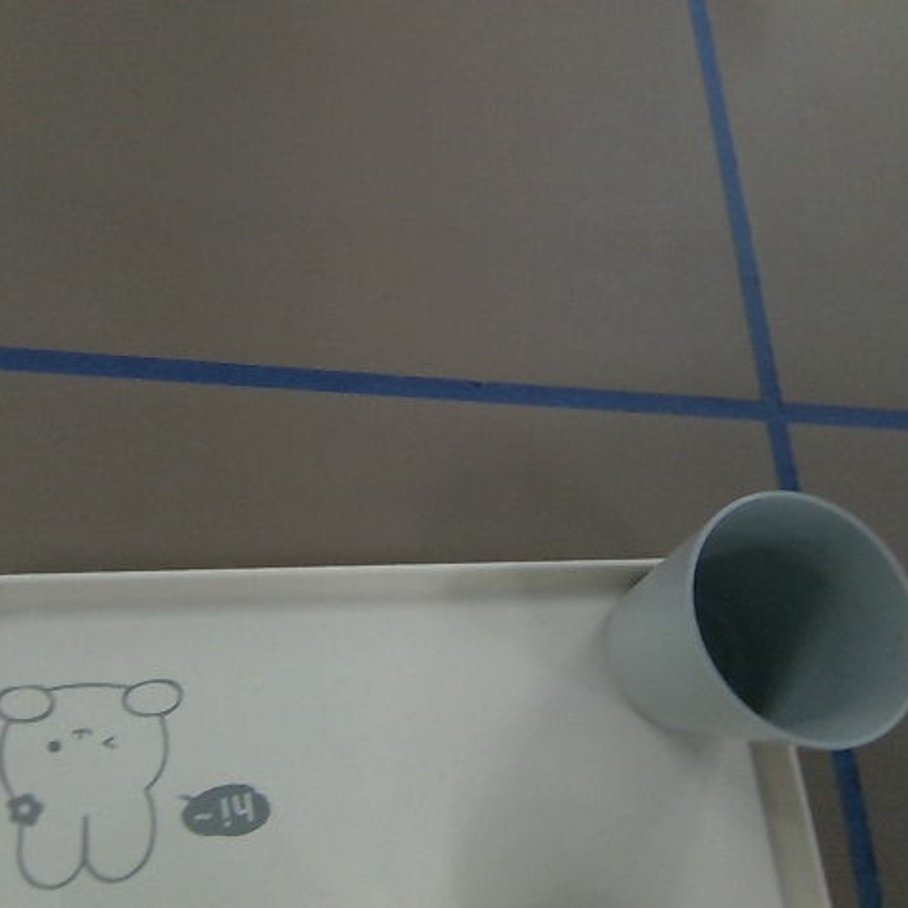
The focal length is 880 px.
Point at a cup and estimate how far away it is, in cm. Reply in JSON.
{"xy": [774, 628], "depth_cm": 32.0}
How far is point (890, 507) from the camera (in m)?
0.382
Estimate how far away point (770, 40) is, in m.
0.473
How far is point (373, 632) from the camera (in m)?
0.321
